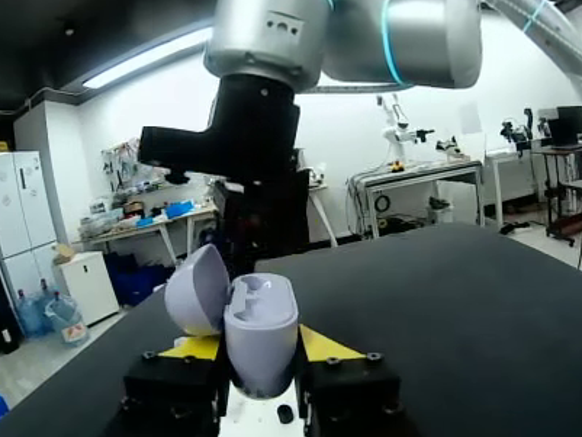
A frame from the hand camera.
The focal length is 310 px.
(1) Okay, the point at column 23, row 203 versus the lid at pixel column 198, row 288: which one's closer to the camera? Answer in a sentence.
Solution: Between the point at column 23, row 203 and the lid at pixel column 198, row 288, the one more in the foreground is the lid at pixel column 198, row 288.
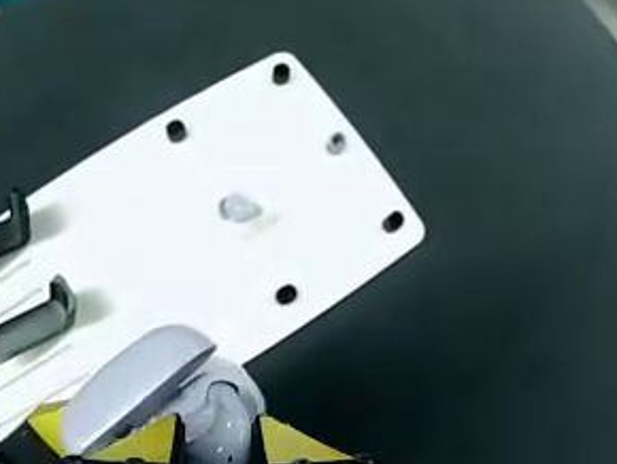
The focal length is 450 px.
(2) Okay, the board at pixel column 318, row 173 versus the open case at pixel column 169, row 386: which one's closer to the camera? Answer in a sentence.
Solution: Between the board at pixel column 318, row 173 and the open case at pixel column 169, row 386, the one more in the foreground is the open case.
